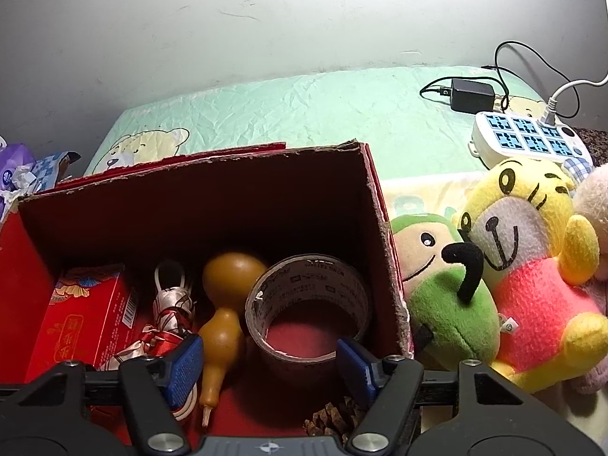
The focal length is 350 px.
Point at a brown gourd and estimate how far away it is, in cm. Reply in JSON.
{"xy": [229, 276], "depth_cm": 25.9}
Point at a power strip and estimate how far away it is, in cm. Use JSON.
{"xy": [500, 136], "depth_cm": 34.0}
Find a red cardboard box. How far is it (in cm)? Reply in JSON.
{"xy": [87, 324], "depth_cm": 26.1}
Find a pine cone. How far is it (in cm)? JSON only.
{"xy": [339, 419], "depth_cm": 19.2}
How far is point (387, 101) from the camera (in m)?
0.463
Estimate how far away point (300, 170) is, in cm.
22.9
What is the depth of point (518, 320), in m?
0.187
